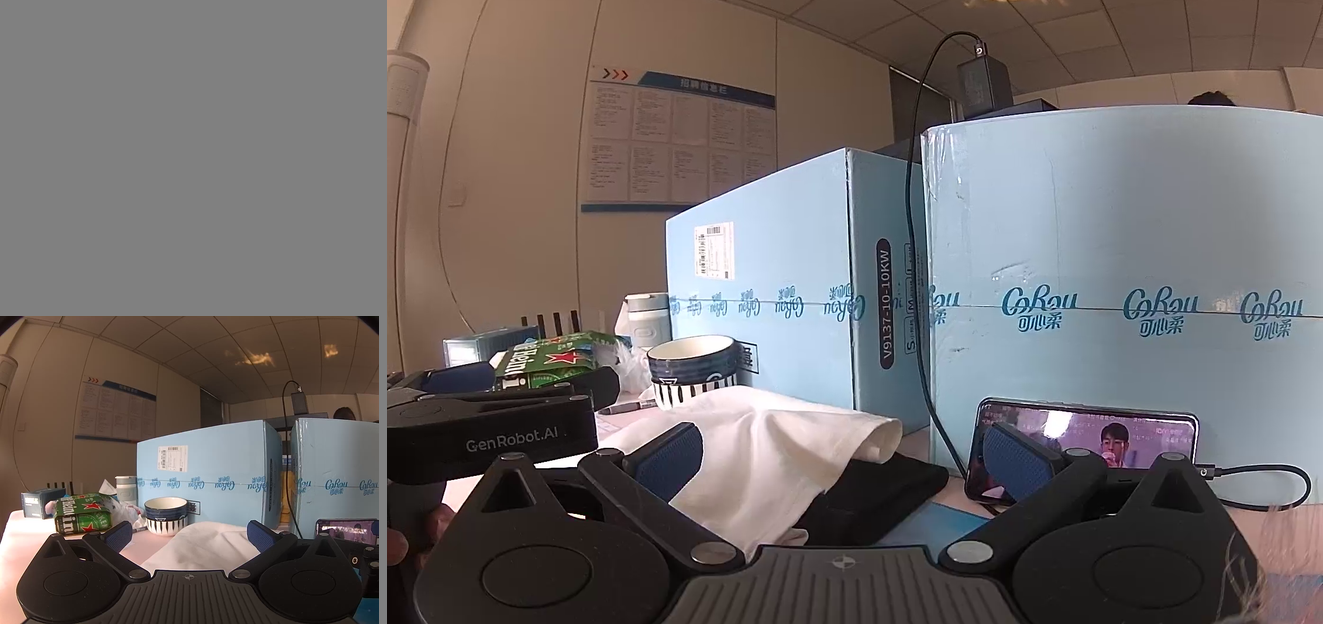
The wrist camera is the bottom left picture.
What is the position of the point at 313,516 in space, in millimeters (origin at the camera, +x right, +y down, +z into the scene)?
(252, 76, 292)

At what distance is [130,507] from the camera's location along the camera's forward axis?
0.582m

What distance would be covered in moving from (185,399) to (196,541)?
124.94 inches

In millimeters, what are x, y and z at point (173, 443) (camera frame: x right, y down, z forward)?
(-50, -106, 521)

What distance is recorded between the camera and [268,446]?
356mm

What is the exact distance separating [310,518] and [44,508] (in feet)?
2.628

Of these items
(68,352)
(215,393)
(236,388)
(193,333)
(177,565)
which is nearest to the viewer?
(177,565)

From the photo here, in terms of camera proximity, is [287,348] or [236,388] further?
[236,388]

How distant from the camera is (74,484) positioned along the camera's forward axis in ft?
5.248

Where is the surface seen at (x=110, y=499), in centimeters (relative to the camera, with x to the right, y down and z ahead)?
(-29.7, 7.3, 60.1)

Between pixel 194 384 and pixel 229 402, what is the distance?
1353 millimetres

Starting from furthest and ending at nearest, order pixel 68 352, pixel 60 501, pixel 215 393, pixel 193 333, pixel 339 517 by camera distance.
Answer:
pixel 215 393 > pixel 193 333 > pixel 68 352 > pixel 60 501 > pixel 339 517

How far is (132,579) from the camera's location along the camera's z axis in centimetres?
5.5

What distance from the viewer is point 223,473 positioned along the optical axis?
0.415 meters

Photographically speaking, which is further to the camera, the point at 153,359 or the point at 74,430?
the point at 153,359

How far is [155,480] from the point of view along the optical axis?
587 mm

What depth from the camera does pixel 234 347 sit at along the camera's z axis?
78.06 inches

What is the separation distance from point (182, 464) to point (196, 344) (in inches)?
94.61

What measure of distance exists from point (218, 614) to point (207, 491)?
41.2cm

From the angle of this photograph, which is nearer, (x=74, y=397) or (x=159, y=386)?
(x=74, y=397)

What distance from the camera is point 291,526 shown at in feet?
1.299

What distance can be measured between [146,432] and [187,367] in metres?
1.434

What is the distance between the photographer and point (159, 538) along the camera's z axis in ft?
1.401
